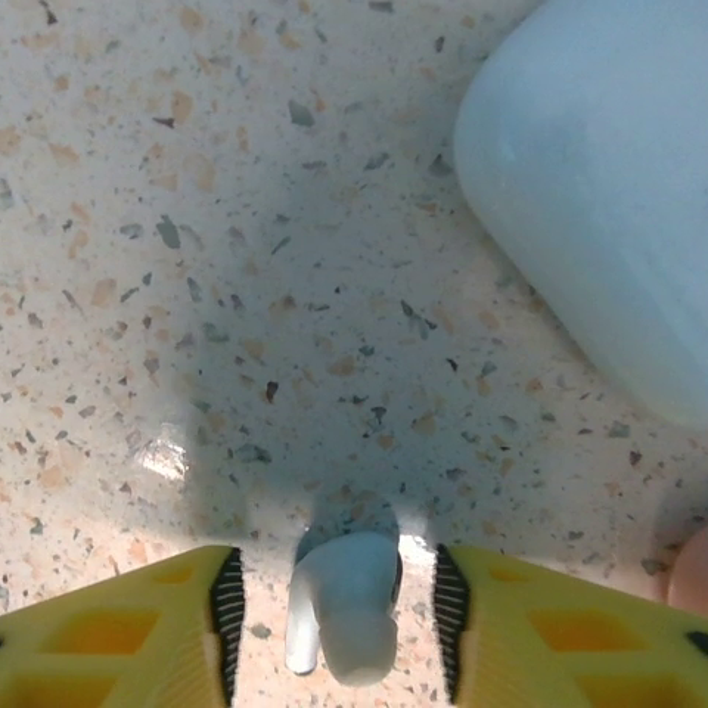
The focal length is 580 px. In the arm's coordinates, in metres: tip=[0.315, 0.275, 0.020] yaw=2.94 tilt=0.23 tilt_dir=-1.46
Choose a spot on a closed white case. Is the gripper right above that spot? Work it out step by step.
Closed white case: at (637, 192)
Where the gripper would land: (339, 561)
Error right in the image ≈ 0.035 m
Error up in the image ≈ 0.058 m
Image right, in the arm's axes = (cos(yaw), sin(yaw)) = (cos(2.94), sin(2.94)) = (-0.980, 0.200)
Image up, in the arm's axes = (-sin(yaw), cos(yaw)) = (-0.200, -0.980)
Move = error right × image right + error up × image up = 0.035 × (-0.980, 0.200) + 0.058 × (-0.200, -0.980) = (-0.046, -0.050) m
Target = tip + move = (0.315, 0.275) + (-0.046, -0.050) = (0.269, 0.225) m
Distance to move = √((-0.046)² + (-0.050)²) = 0.068 m
Lined up (within 0.02 m)? 0.068 ≥ 0.02, so no
